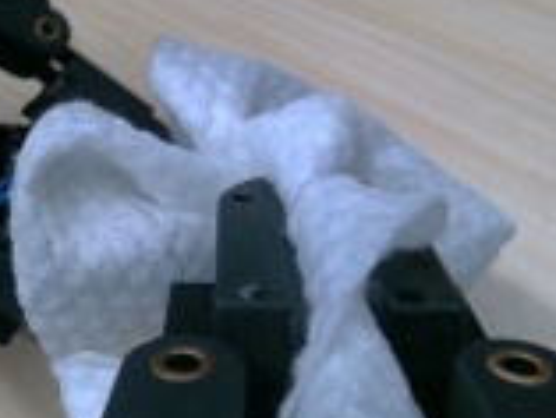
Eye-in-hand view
Does the crumpled white wipe seen at (260, 164) lie farther from the camera than point (267, 356)? Return a boolean. -> true
How much more distant from the viewpoint is point (97, 348) than point (522, 394)? No need to be exact. -> approx. 6 cm
What's the depth to point (472, 8)? No need to be exact. -> approx. 24 cm
Say the depth of point (146, 384). No need to be exact. -> approx. 7 cm
How far is point (494, 8) from me, looking through this camera? No need to be exact. -> approx. 24 cm
